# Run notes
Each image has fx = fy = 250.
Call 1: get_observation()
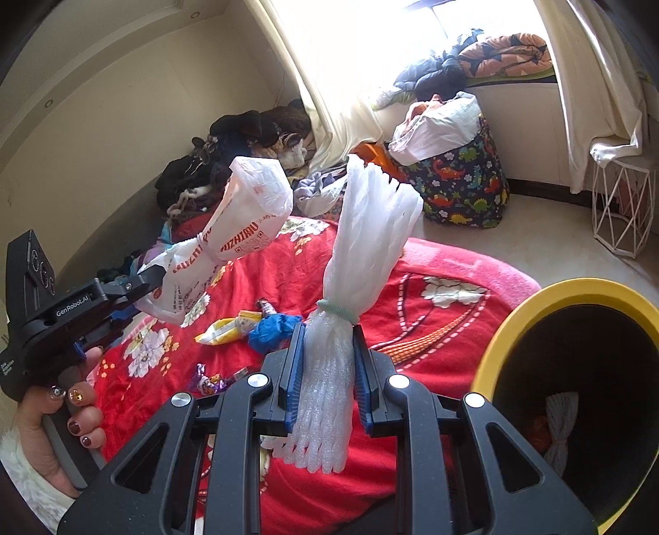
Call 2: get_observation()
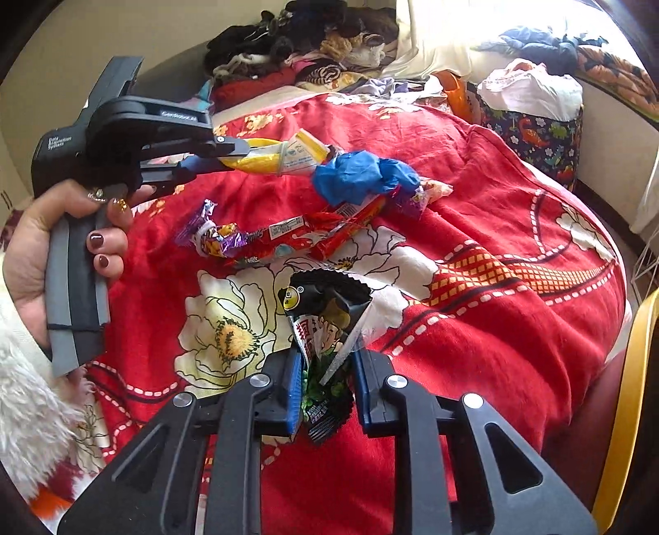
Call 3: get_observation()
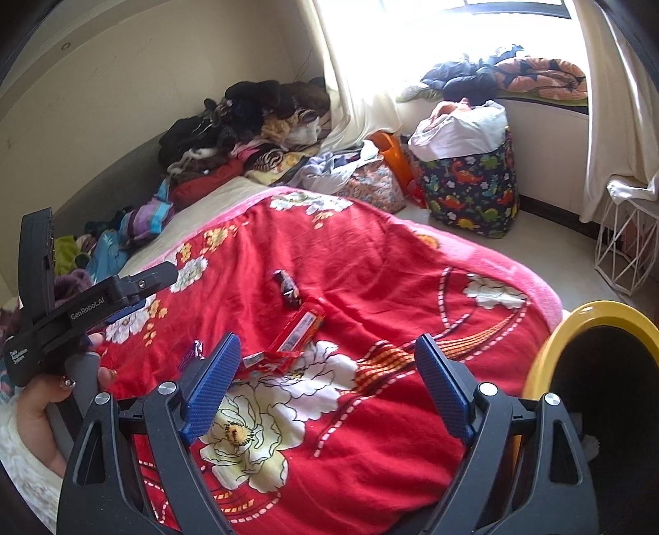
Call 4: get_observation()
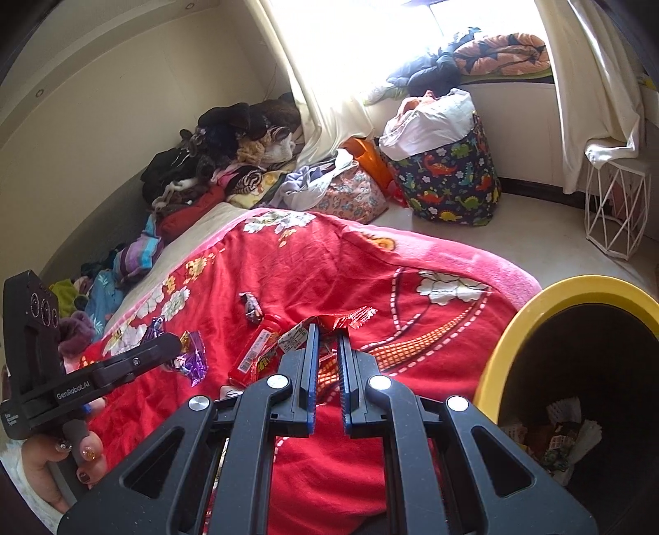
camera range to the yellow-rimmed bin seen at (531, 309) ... 159 millimeters.
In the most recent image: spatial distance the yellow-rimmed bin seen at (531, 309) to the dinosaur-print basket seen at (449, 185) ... 980 millimeters.
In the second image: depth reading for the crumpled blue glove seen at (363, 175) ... 162 millimeters.
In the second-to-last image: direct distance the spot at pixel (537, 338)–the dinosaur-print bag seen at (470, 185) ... 940 millimeters.
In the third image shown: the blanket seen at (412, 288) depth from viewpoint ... 293 millimeters.
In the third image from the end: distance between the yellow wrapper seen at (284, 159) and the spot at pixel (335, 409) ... 199 millimeters.
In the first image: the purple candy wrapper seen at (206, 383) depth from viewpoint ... 274 millimeters.
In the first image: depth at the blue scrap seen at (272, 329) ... 295 millimeters.
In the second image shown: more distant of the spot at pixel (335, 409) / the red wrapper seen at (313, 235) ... The red wrapper seen at (313, 235).
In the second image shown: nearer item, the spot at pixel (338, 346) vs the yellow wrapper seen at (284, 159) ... The spot at pixel (338, 346).
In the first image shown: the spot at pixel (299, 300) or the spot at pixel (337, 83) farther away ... The spot at pixel (337, 83).
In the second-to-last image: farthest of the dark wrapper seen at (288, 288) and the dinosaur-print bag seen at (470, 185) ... The dinosaur-print bag.
